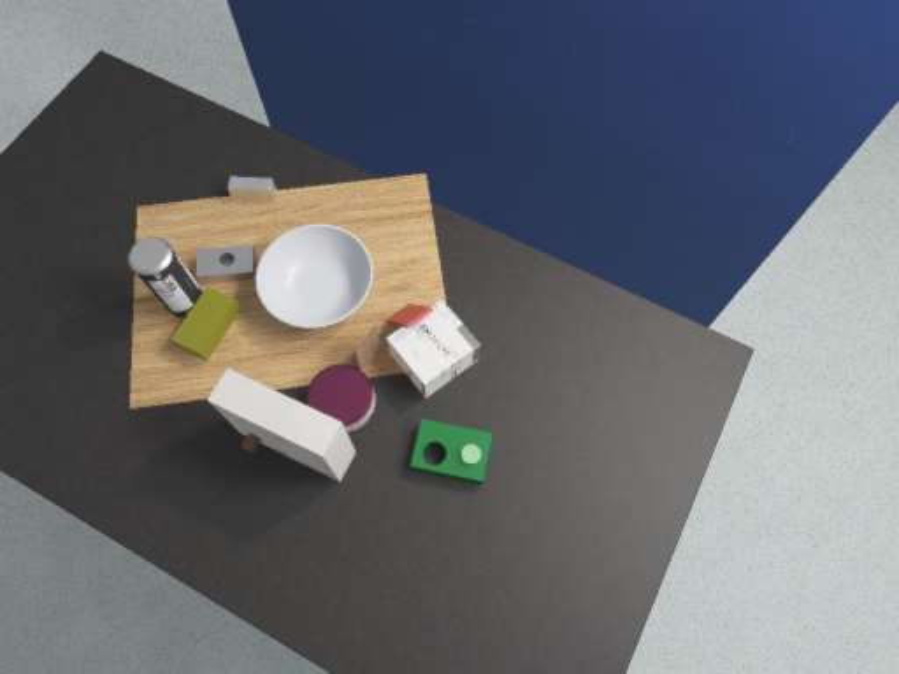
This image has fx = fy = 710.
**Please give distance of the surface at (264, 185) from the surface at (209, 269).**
14.9 cm.

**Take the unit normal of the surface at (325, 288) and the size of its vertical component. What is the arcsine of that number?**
90°.

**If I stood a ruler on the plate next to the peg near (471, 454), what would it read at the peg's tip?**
0.8 cm.

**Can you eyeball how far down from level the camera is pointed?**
67°.

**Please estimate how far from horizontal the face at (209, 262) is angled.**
1°.

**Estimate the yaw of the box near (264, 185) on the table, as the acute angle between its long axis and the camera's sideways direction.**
3°.

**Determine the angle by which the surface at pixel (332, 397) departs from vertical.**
90°.

